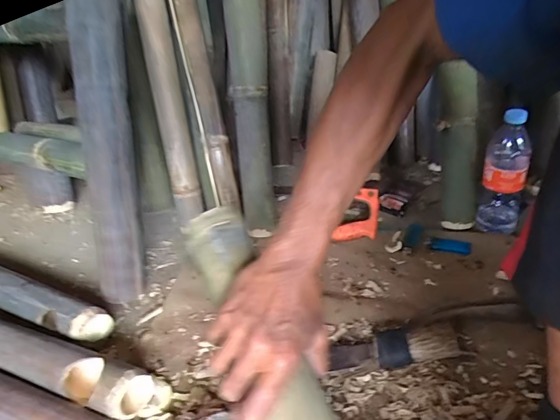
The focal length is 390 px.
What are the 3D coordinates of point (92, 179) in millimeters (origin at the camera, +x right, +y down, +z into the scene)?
(-293, -48, 646)

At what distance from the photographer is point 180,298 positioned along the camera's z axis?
2.257 ft

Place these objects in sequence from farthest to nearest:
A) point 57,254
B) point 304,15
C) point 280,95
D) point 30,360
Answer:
1. point 304,15
2. point 280,95
3. point 57,254
4. point 30,360

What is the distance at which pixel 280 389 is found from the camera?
0.323 metres

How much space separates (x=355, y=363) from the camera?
1.767ft

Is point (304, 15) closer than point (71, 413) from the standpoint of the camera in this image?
No

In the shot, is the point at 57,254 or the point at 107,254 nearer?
the point at 107,254

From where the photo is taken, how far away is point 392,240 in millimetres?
740

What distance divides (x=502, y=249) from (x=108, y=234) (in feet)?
2.201

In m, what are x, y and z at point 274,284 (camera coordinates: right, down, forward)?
(-0.004, 0.067, 0.352)

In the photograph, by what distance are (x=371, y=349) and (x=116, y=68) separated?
1.775 ft

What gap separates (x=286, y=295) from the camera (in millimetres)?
349

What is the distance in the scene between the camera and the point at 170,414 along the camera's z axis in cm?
51.6

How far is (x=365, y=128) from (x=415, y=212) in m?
0.501

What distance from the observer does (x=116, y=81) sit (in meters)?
0.593

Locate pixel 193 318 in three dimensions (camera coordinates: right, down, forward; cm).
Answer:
(-14.0, 17.9, 65.9)

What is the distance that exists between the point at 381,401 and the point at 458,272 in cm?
27.2

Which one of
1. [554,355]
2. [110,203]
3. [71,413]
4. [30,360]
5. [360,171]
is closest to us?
[554,355]

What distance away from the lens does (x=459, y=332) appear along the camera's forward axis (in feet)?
1.800

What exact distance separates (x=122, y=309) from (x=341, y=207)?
0.496 meters

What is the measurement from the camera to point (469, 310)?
57.2 cm

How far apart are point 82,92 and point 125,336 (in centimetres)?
38.1

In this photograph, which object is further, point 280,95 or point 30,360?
point 280,95
